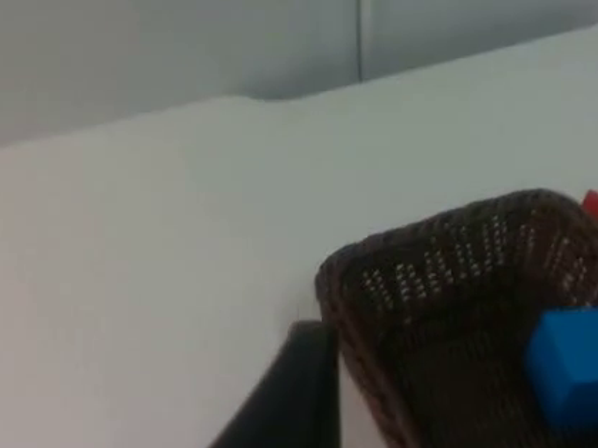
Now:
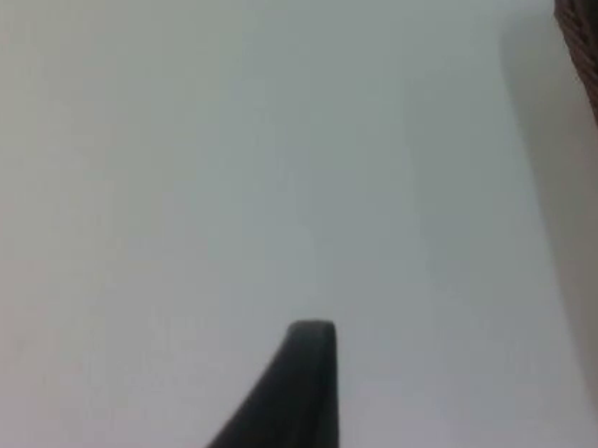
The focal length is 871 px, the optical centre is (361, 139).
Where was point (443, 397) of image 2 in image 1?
out of view
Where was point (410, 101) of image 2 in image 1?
[204, 425]
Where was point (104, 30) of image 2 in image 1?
out of view
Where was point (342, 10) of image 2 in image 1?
[120, 336]
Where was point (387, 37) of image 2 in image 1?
[170, 356]
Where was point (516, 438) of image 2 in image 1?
out of view
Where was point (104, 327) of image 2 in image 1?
out of view
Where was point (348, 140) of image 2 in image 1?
out of view
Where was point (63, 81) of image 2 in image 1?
out of view
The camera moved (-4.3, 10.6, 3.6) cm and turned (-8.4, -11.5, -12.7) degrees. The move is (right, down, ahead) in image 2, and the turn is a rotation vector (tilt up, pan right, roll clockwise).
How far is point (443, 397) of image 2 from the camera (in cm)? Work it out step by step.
Same point in image 1: out of view, so can't triangulate
Depth by eye ≈ 41.1 cm
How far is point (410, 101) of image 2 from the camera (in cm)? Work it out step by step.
Same point in image 1: (204, 425)
Lens distortion: small
With the camera's turn undone = (204, 425) rotated by (8.4, 11.5, 12.7) degrees = (340, 265)
Disparity in y = 265 - 101 = 164 px
Pixels from centre = 265 - 139 = 126 px
Depth = (focal length · move down - pixels from centre · move ahead) / disparity = (871 · 10.6 - 126 · 3.6) / 164 = (9232.6 - 453.6) / 164 = 8779 / 164 = 53.5 cm
